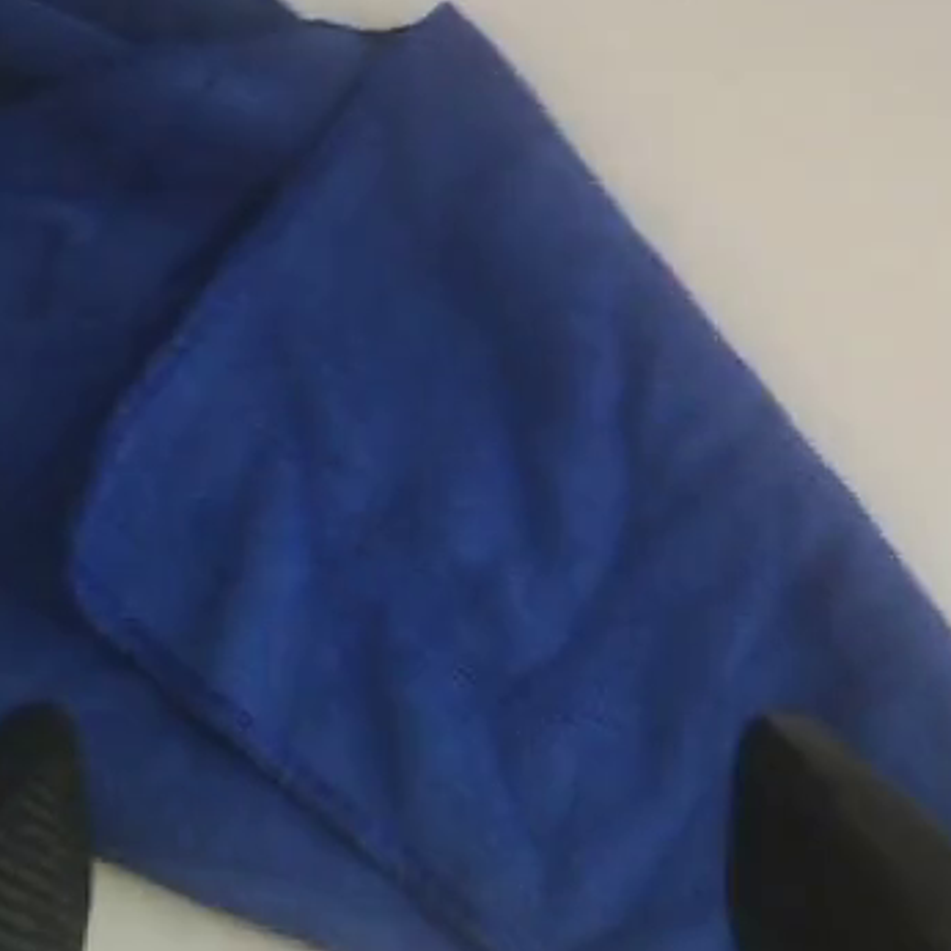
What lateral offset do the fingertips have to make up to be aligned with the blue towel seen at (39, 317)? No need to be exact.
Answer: Left: 7 cm
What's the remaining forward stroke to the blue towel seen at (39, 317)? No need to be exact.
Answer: 16 cm
